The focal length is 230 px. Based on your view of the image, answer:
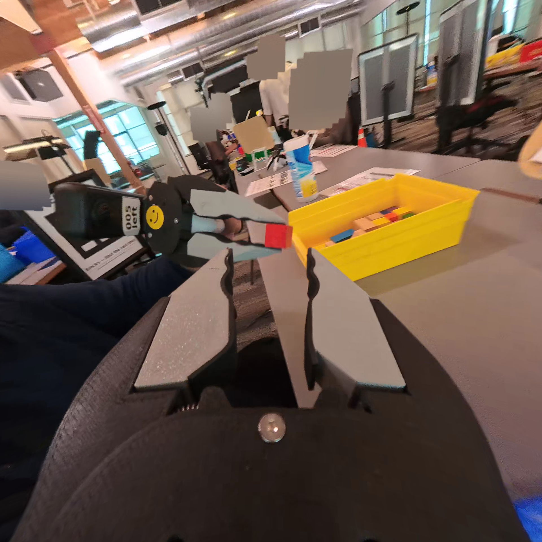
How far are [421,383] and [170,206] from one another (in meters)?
0.245

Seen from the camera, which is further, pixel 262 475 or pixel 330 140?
pixel 330 140

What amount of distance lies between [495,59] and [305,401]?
351.9cm

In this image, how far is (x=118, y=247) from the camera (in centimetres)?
79.6

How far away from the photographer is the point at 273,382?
1.618 feet

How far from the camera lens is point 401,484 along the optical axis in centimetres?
4.2

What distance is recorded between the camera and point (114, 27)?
323.6cm

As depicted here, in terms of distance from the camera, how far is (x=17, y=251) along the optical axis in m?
1.473

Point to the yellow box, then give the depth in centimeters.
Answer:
[410,243], 40.7 centimeters

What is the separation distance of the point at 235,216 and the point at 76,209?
0.121 meters

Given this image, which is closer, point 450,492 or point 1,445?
point 450,492

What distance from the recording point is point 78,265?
71.1cm

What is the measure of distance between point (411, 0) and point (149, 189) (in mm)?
8167

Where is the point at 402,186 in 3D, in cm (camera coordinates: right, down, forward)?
(31.1, -20.0, 53.8)

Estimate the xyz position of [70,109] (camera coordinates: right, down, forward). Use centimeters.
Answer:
(-404.4, -326.8, 459.8)

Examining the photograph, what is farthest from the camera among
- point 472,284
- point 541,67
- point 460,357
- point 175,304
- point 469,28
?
point 541,67

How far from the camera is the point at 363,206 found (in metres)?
0.567

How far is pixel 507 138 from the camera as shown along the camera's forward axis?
8.826 feet
